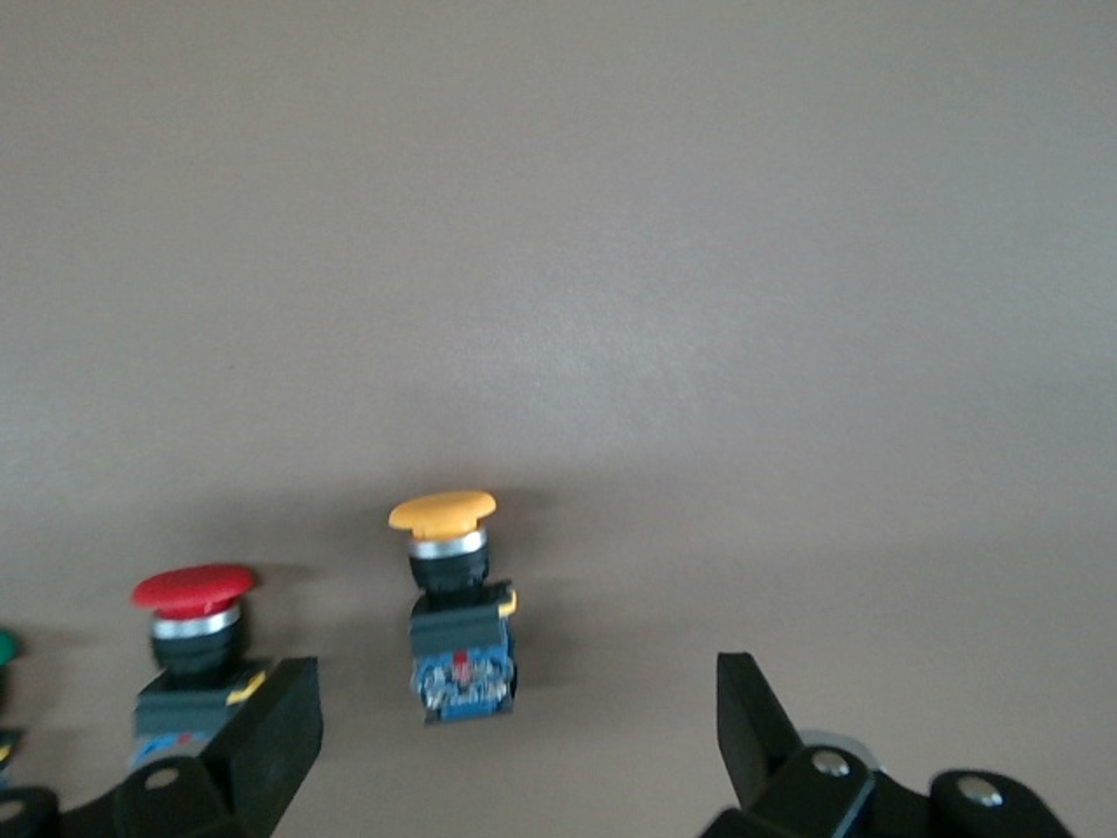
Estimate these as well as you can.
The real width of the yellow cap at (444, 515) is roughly 0.018 m.
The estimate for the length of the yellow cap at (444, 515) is 0.039 m.
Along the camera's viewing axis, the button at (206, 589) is 0.243 m out.
